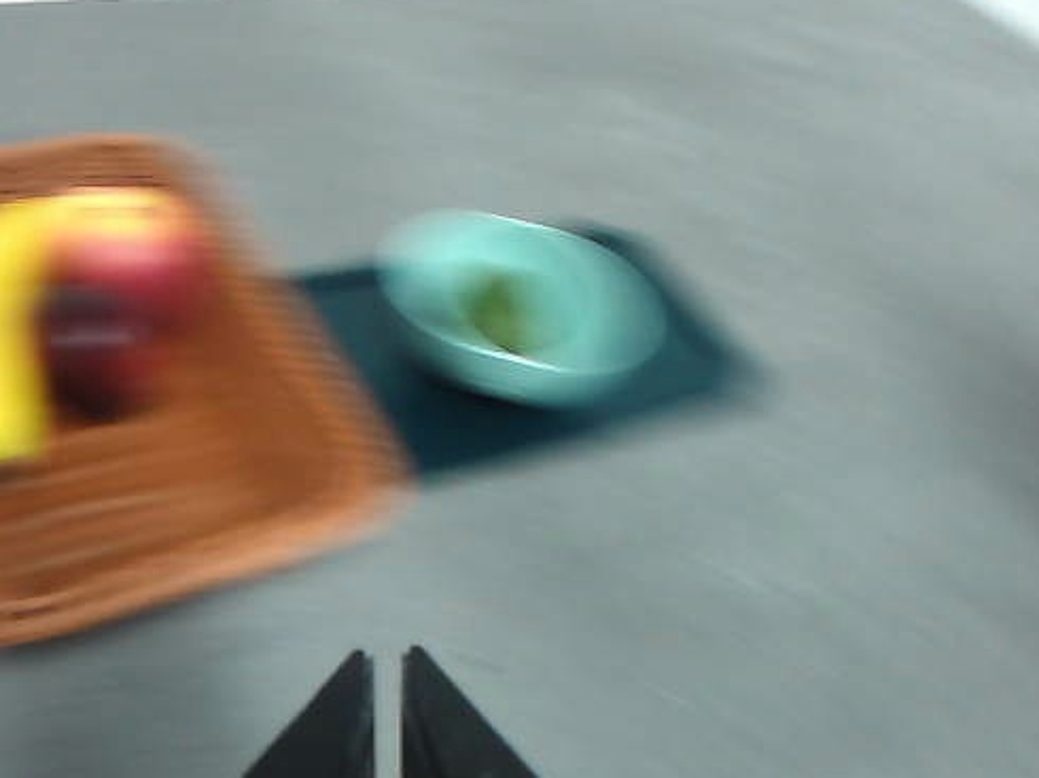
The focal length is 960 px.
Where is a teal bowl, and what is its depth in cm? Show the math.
Pixel: (592, 319)
Endpoints: (381, 276), (659, 346)
Apparent size = sqrt((659 - 381)^2 + (346 - 276)^2) = 287 px
Real size ≈ 17.6 cm
Distance from the camera = focal length * real size / apparent size = 960 * 17.6 / 287 = 58.9 cm
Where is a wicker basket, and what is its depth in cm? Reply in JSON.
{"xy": [261, 456], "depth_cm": 46.9}
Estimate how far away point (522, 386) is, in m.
0.506
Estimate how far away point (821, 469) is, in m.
0.539
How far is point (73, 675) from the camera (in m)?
0.400
